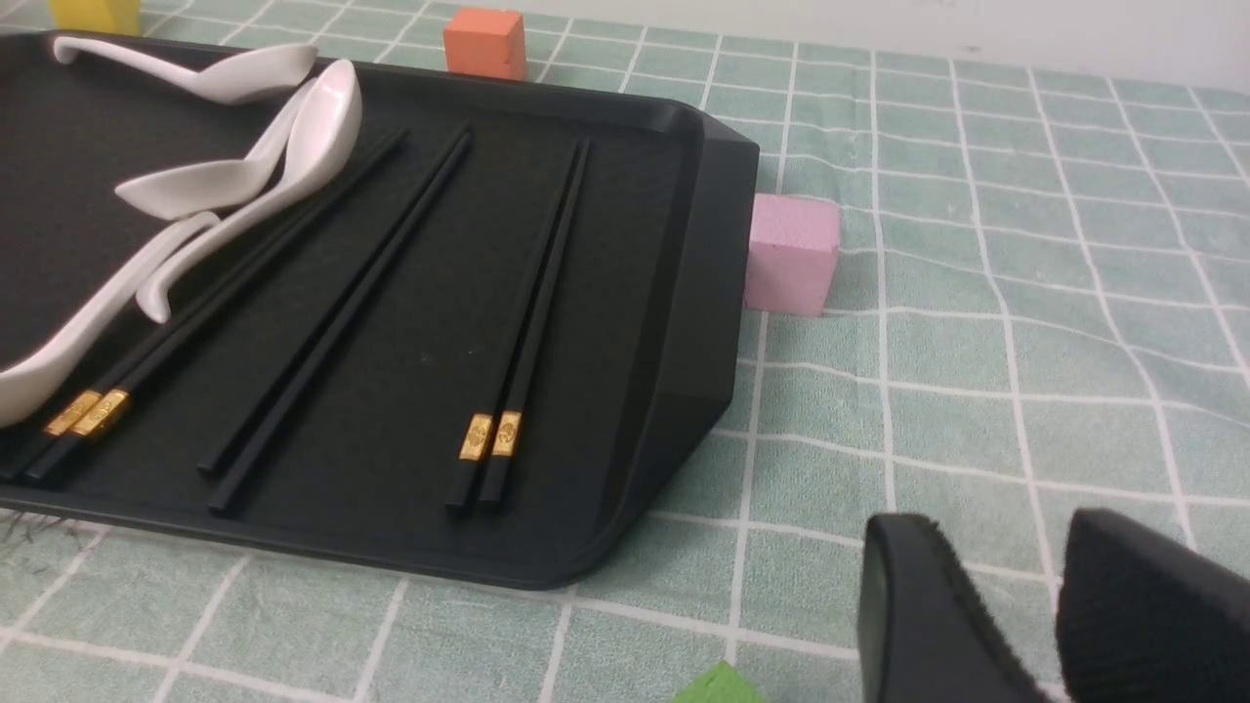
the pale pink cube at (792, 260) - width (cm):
3
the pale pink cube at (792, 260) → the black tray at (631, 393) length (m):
0.09
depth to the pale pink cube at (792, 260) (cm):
35
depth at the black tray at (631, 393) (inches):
12
